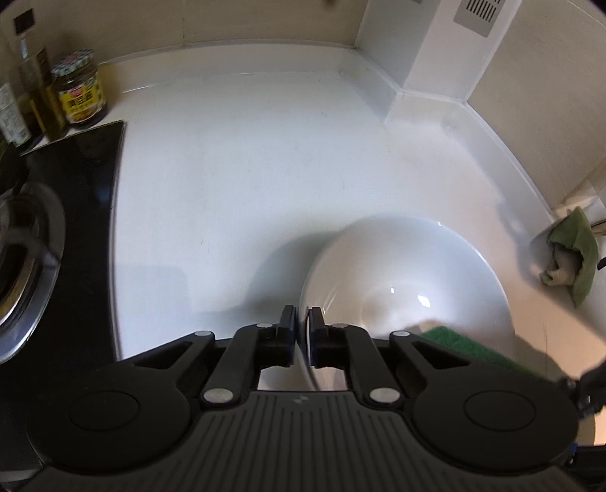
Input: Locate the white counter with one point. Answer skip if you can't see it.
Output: <246, 170>
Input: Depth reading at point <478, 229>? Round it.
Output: Approx. 31 centimetres.
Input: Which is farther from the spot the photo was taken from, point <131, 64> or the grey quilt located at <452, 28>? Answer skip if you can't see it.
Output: skip
